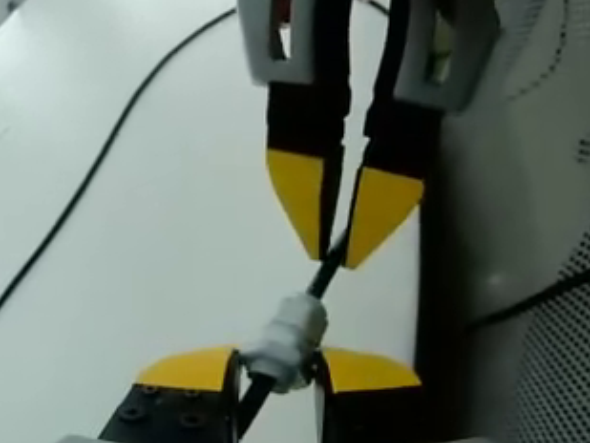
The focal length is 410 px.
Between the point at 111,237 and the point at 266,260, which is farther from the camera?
the point at 111,237

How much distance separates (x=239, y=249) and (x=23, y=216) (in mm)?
262

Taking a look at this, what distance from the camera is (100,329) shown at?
0.871ft

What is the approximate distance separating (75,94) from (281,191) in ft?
1.484

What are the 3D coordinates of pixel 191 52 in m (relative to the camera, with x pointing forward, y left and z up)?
(0.422, 0.118, 0.191)

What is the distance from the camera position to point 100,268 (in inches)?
11.61

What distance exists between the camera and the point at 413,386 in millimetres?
89

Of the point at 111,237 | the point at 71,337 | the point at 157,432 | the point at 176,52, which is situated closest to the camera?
the point at 157,432

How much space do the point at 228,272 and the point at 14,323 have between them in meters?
0.212

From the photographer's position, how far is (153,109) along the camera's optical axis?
0.383 meters

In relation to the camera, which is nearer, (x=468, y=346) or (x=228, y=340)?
(x=468, y=346)

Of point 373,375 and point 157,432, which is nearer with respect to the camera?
point 157,432

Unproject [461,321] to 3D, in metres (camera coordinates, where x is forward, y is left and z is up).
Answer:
(0.210, -0.093, -0.058)

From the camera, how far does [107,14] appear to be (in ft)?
1.916

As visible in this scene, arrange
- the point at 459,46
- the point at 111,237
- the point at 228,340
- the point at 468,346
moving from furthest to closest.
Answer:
the point at 111,237, the point at 228,340, the point at 468,346, the point at 459,46

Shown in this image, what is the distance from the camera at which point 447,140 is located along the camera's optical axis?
0.263 m

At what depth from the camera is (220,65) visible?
0.390 metres

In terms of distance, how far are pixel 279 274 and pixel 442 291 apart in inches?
3.96

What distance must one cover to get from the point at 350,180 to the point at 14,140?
1.523ft

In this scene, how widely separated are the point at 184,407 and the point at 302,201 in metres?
0.079

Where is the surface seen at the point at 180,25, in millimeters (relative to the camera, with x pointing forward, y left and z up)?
(469, 150, 253)

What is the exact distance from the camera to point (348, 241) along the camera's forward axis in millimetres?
139

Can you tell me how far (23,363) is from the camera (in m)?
0.265
